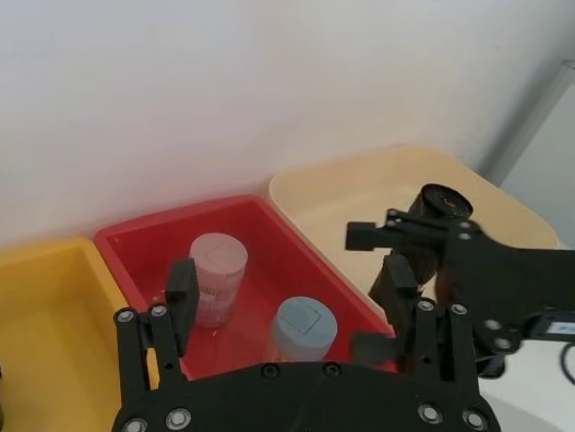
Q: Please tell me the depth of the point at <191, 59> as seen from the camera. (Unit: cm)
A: 34.7 cm from the camera.
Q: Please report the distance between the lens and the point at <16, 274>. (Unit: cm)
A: That's 33.3 cm.
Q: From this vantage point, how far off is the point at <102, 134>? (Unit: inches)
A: I'd estimate 12.9 in.
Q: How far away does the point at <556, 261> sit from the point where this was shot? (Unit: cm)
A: Roughly 21.2 cm from the viewpoint.
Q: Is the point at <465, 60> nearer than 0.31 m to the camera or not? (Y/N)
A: N
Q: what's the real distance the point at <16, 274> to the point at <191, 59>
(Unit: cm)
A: About 22.1 cm apart.
